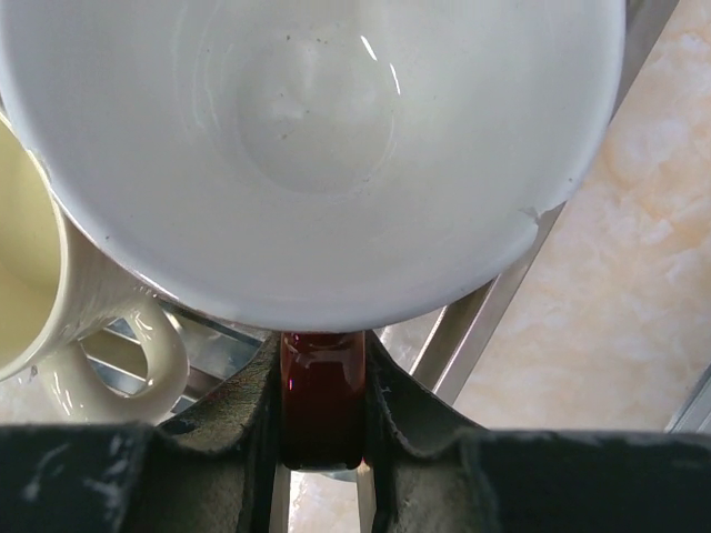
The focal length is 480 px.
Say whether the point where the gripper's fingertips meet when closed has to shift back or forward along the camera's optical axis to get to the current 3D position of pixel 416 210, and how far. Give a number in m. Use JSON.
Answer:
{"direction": "back", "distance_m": 0.035}

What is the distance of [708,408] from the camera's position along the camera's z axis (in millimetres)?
221

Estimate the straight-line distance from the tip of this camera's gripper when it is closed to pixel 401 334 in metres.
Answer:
0.069

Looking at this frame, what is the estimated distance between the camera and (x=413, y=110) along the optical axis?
0.428 ft

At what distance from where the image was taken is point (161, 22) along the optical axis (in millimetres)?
115

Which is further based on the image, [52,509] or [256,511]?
[256,511]

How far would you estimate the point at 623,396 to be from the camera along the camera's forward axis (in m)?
0.219

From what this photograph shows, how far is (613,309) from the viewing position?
0.687ft

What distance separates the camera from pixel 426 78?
12.7 cm

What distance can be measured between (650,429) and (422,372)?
0.110 m

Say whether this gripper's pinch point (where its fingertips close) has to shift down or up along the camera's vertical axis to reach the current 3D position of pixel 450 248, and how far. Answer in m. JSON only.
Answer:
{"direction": "up", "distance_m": 0.025}

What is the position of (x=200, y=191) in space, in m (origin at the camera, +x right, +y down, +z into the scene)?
(-0.037, -0.018, 0.113)

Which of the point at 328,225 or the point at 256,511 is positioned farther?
the point at 328,225

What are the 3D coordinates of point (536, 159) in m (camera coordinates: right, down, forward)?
(0.037, -0.022, 0.099)

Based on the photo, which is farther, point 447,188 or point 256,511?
point 447,188

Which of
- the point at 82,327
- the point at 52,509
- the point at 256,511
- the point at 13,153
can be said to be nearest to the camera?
the point at 52,509

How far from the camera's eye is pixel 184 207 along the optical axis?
0.345ft

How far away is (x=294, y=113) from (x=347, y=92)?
0.016 m

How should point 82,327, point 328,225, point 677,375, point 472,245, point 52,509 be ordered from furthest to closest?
1. point 677,375
2. point 82,327
3. point 328,225
4. point 472,245
5. point 52,509

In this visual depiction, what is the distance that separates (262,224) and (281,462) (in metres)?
0.055

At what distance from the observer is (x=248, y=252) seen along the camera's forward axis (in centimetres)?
10.2

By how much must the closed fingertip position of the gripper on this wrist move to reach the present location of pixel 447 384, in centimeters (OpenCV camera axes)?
(4.9, 3.1, 6.5)

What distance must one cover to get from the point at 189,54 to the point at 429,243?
3.09 inches

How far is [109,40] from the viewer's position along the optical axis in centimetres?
10.5

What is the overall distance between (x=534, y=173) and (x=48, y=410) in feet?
0.800

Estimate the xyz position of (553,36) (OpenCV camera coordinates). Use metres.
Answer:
(0.041, -0.048, 0.101)

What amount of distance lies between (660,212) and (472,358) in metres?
0.097
